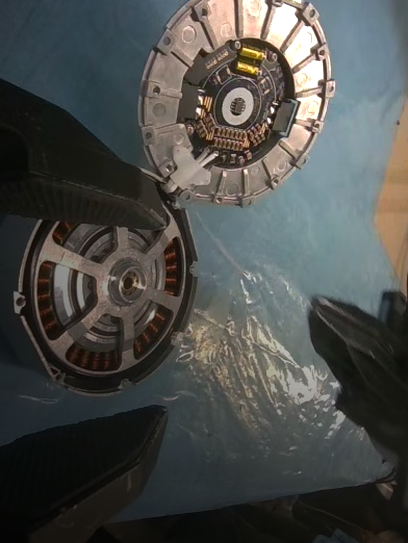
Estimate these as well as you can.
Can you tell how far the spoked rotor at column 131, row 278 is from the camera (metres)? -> 0.178
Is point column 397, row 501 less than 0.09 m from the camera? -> No.
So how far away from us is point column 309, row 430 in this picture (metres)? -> 0.504
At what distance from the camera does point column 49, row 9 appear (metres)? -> 0.167
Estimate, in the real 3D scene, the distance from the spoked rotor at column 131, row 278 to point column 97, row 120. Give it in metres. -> 0.080
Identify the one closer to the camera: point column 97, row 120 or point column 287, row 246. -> point column 97, row 120
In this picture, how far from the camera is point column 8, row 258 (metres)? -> 0.143
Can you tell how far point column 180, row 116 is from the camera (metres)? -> 0.173
